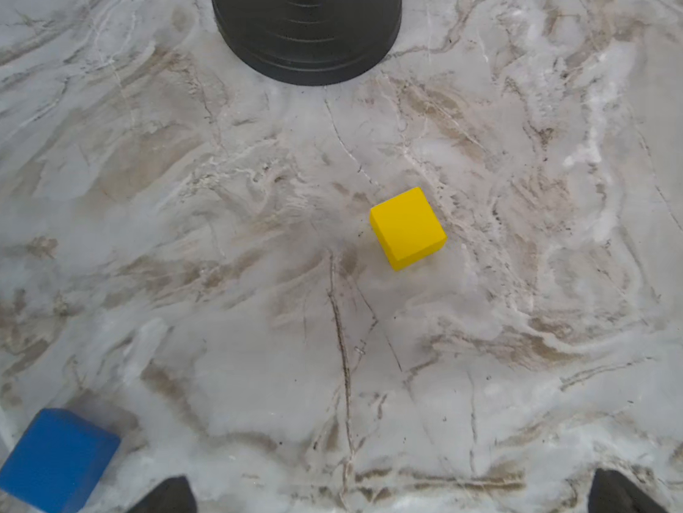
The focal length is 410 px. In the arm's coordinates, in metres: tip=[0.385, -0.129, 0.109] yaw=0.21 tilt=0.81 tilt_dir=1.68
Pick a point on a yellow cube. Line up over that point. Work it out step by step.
Yellow cube: at (407, 228)
Where the gripper would land: (368, 463)
Gap right in the picture: about 0.018 m
Gap up in the picture: about 0.103 m
Picture right, in the arm's axes = (cos(yaw), sin(yaw)) = (cos(0.21), sin(0.21)) = (0.978, 0.208)
Picture up, in the arm's axes = (-sin(yaw), cos(yaw)) = (-0.208, 0.978)
Move = gap right * picture right + gap up * picture up = 0.018 * (0.978, 0.208) + 0.103 * (-0.208, 0.978) = (-0.004, 0.104) m
New position = tip + move = (0.385, -0.129) + (-0.004, 0.104) = (0.381, -0.025) m
Distance to move = sqrt((-0.004)^2 + 0.104^2) = 0.104 m
Lined up before the move (within 0.02 m)? 0.104 >= 0.02, so no
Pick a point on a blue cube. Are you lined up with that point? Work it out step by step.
Blue cube: at (58, 462)
Where the gripper would land: (368, 463)
Gap right in the picture: about -0.125 m
Gap up in the picture: about 0.004 m
Picture right, in the arm's axes = (cos(yaw), sin(yaw)) = (cos(0.21), sin(0.21)) = (0.978, 0.208)
Picture up, in the arm's axes = (-sin(yaw), cos(yaw)) = (-0.208, 0.978)
Move = gap right * picture right + gap up * picture up = -0.125 * (0.978, 0.208) + 0.004 * (-0.208, 0.978) = (-0.123, -0.022) m
New position = tip + move = (0.385, -0.129) + (-0.123, -0.022) = (0.262, -0.151) m
Distance to move = sqrt((-0.123)^2 + (-0.022)^2) = 0.125 m
Lined up (within 0.02 m)? 0.125 >= 0.02, so no
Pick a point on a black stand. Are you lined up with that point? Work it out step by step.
Black stand: at (305, 2)
Where the gripper would land: (368, 463)
Gap right in the picture: about -0.041 m
Gap up in the picture: about 0.232 m
Picture right, in the arm's axes = (cos(yaw), sin(yaw)) = (cos(0.21), sin(0.21)) = (0.978, 0.208)
Picture up, in the arm's axes = (-sin(yaw), cos(yaw)) = (-0.208, 0.978)
Move = gap right * picture right + gap up * picture up = -0.041 * (0.978, 0.208) + 0.232 * (-0.208, 0.978) = (-0.088, 0.218) m
New position = tip + move = (0.385, -0.129) + (-0.088, 0.218) = (0.297, 0.089) m
Distance to move = sqrt((-0.088)^2 + 0.218^2) = 0.235 m
Lined up (within 0.02 m)? 0.235 >= 0.02, so no
